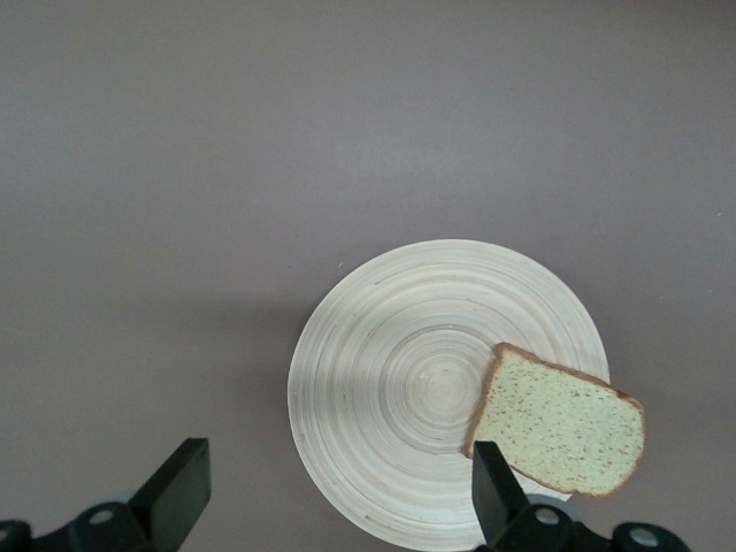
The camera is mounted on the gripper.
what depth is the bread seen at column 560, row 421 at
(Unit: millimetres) about 402 mm
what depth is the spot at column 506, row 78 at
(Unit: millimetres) about 416 mm
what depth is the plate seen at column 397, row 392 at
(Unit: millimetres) about 441 mm
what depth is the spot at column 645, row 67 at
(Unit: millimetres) about 414 mm
